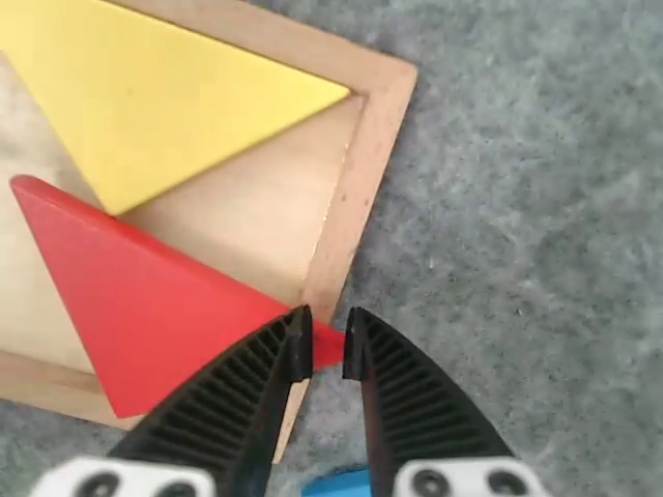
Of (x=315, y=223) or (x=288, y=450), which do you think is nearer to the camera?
(x=315, y=223)

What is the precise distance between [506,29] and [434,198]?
0.150 feet

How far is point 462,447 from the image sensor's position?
0.081 m

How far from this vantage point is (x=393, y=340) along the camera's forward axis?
0.109 meters

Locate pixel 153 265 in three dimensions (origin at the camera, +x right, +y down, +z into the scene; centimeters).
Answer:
(-4.6, 0.4, 11.5)

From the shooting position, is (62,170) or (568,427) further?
(568,427)

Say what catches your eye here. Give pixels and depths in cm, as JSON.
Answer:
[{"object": "red triangle", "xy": [136, 300], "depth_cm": 11.8}, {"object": "yellow triangle", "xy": [156, 104], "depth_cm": 11.4}]

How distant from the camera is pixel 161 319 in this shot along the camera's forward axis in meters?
0.120

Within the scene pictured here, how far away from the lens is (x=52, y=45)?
0.110 metres

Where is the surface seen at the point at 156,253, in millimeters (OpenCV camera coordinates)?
(-46, 1, 115)

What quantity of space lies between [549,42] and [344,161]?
6.0 centimetres

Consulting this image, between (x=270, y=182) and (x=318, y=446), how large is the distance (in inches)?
3.38

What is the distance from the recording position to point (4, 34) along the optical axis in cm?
10.9

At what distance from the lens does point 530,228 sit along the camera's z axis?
0.132 meters

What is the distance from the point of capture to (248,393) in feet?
0.307

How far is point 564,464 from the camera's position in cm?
15.4

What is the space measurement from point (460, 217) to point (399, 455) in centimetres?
7.2
